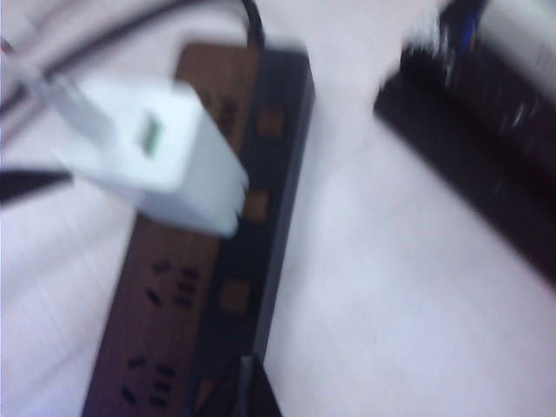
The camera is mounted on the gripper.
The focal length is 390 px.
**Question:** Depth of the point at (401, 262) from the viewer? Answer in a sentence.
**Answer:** From the lens, the point at (401, 262) is about 21 centimeters away.

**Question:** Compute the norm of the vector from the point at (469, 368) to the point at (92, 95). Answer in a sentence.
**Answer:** The point at (92, 95) lies at a distance from the point at (469, 368) of about 20 centimeters.

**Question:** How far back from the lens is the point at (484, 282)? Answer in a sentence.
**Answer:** The distance from the camera to the point at (484, 282) is 20 centimeters.

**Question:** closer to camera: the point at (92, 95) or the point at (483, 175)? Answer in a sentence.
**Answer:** Of the point at (92, 95) and the point at (483, 175), the one in front from the camera's view is the point at (92, 95).

